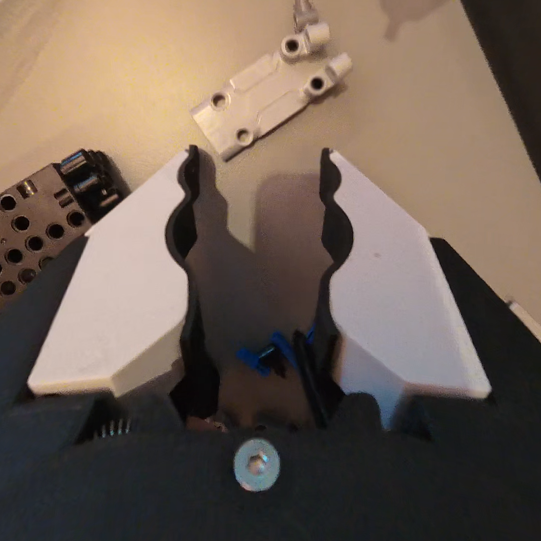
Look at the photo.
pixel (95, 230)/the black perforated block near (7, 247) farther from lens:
the black perforated block near (7, 247)
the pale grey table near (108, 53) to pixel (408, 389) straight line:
15 cm
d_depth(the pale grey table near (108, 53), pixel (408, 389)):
7 cm
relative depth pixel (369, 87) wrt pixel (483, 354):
7 cm
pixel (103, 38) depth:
13 cm
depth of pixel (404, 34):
14 cm
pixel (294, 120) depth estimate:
15 cm
